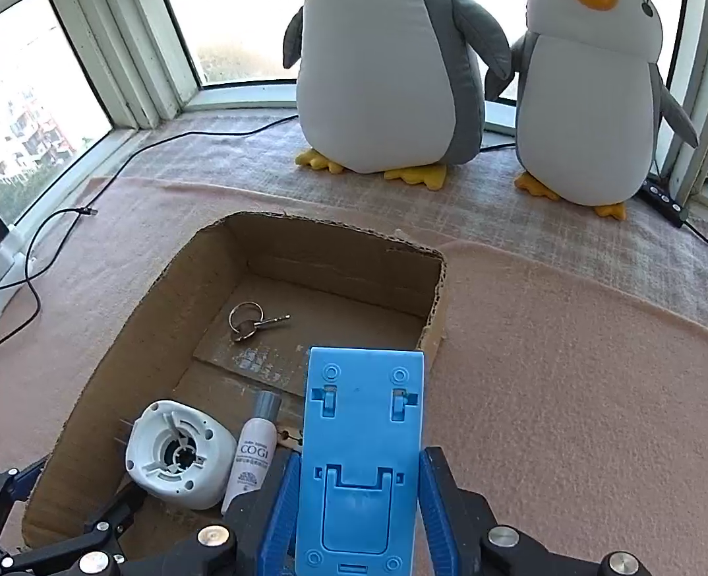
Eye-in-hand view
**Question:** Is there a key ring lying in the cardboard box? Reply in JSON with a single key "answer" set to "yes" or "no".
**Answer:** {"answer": "yes"}

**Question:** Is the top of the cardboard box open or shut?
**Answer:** Open

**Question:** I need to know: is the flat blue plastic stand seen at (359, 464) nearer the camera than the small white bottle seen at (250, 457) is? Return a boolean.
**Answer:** true

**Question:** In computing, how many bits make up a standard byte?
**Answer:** Eight

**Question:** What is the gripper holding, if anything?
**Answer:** A flat blue plastic object

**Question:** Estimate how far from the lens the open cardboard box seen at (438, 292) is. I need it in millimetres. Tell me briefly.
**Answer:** Around 195 mm.

